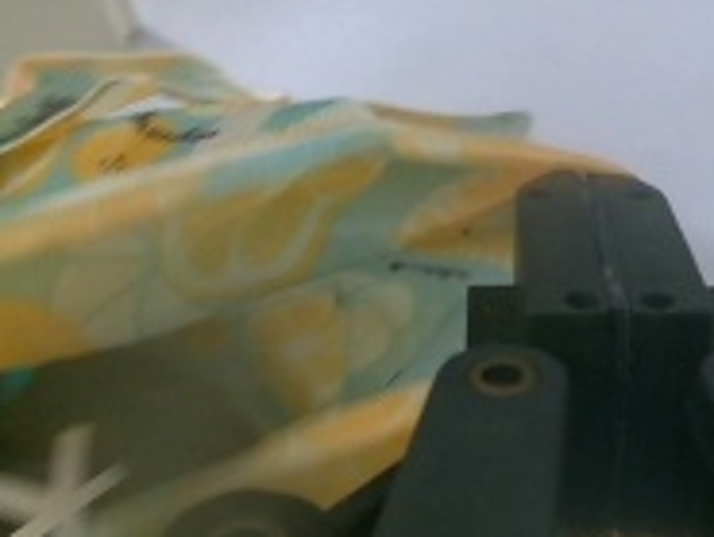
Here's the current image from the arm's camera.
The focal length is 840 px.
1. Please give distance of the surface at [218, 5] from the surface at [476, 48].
13.5 centimeters
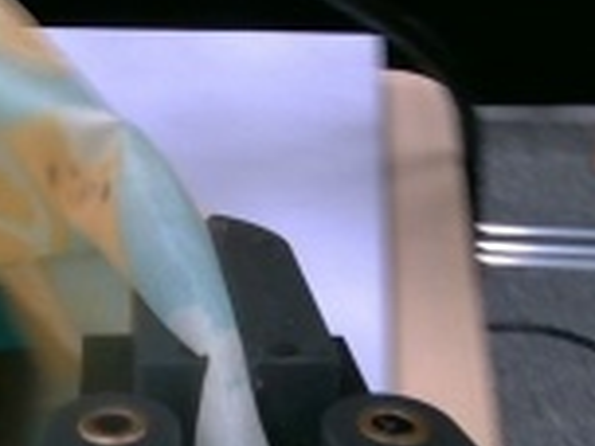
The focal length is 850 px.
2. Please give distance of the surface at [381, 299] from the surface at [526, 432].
80.1 centimeters
